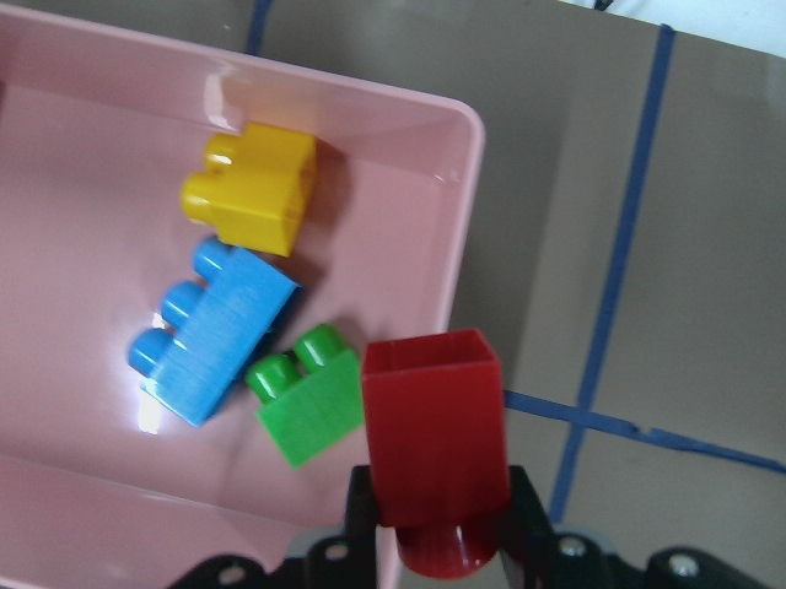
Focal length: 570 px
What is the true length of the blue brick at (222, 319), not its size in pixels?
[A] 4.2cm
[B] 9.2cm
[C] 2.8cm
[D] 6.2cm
[B] 9.2cm
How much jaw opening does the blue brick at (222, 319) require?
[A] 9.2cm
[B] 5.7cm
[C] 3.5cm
[B] 5.7cm
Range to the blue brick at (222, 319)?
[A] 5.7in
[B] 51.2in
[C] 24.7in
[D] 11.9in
[D] 11.9in
